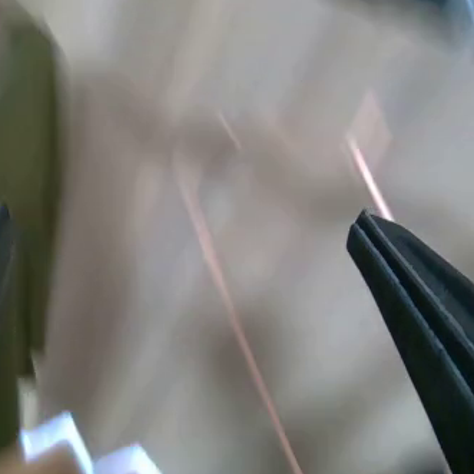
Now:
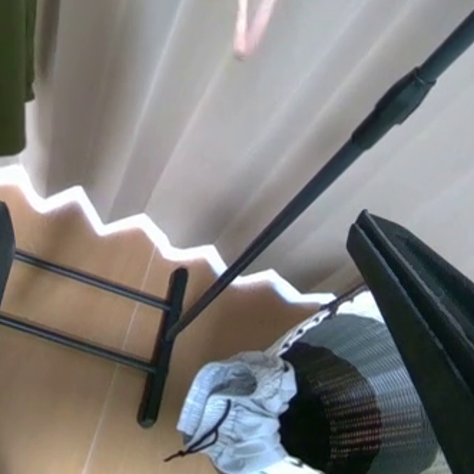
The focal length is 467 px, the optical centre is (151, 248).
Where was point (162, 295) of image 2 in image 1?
out of view
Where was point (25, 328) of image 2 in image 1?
out of view
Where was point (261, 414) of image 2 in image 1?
out of view
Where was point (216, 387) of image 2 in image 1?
out of view
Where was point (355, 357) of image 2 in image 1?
out of view
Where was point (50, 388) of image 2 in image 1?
out of view
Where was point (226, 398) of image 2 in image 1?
out of view
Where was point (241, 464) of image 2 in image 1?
out of view
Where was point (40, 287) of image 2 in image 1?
out of view
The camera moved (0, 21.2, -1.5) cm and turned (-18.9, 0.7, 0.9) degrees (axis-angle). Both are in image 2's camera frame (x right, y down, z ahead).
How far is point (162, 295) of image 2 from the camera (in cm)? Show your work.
In image 1: out of view, so can't triangulate
Estimated depth ≈ 114.2 cm
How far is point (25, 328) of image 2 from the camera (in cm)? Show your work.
In image 1: out of view, so can't triangulate
Estimated depth ≈ 100.1 cm
